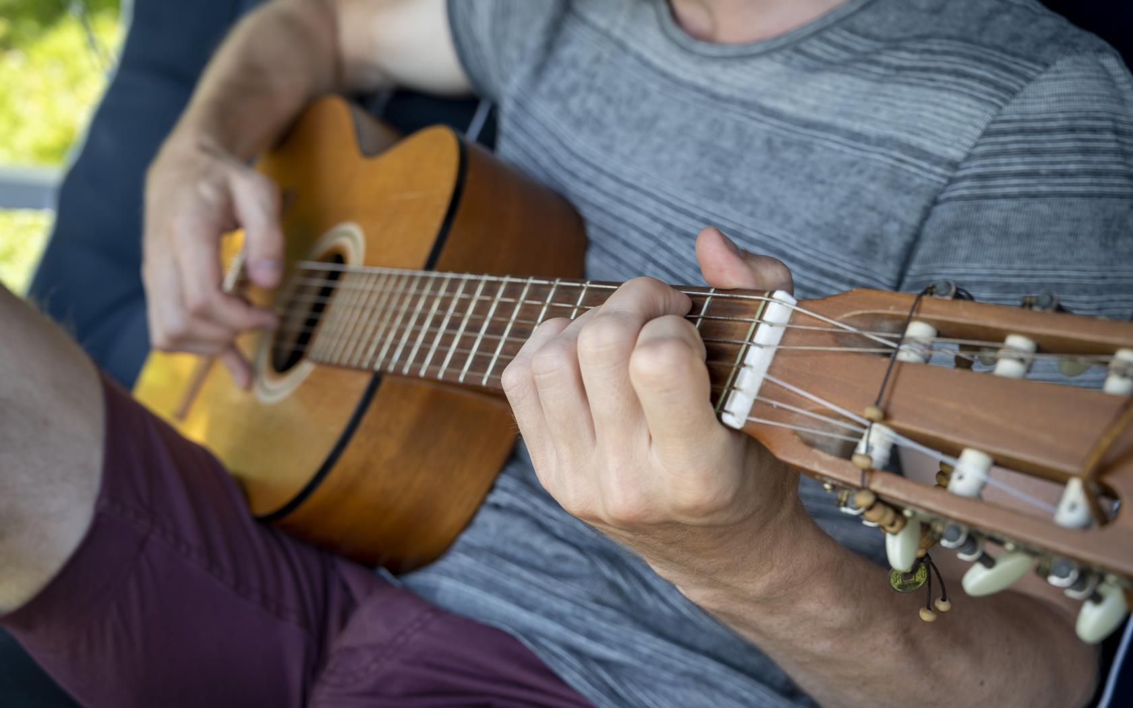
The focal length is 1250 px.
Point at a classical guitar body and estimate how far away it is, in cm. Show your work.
Position in the image: (363, 418)
Endpoints: (311, 541), (438, 129)
Span in pixels = √((438 - 311)² + (541 - 129)²) = 431 px
Real span ≈ 33.4 cm
Distance = focal length × real span / span in pixels = 1250 × 33.4 / 431 = 96.9 cm
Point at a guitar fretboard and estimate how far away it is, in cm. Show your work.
Position in the image: (473, 321)
Endpoints: (282, 318), (758, 321)
Span in pixels = √((758 - 282)² + (321 - 318)²) = 476 px
Real span ≈ 31.1 cm
Distance = focal length × real span / span in pixels = 1250 × 31.1 / 476 = 81.7 cm
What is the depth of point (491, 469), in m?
0.98
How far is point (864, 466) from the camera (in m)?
0.54
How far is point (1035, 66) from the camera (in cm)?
80.1
